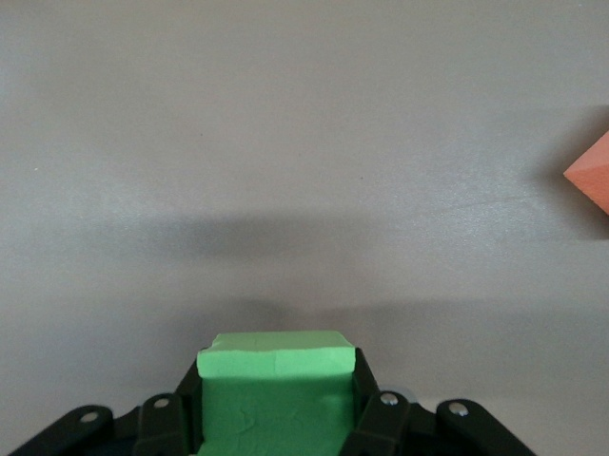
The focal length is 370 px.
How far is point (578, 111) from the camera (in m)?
0.233
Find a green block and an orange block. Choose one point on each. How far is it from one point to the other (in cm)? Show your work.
Green block: pixel (278, 389), depth: about 12.8 cm
Orange block: pixel (588, 173), depth: about 21.3 cm
Difference in the image plane: about 19.6 cm
Depth difference = 21.3 - 12.8 = 8.5 cm
Total distance = sqrt(difference in the image plane^2 + depth difference^2) = sqrt(19.6^2 + 8.5^2) = 21.4 cm
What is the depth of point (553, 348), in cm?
23.8
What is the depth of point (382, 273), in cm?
25.1
